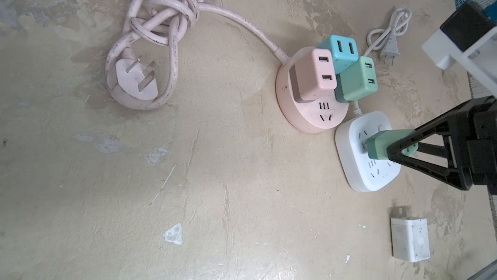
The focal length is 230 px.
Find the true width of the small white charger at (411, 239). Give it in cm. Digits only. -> 5.6
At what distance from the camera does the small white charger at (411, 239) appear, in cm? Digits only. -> 33.5
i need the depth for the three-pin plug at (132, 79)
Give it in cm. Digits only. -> 18.3
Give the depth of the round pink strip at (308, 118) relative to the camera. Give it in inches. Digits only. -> 10.6
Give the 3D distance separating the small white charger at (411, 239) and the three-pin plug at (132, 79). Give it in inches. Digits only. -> 15.5
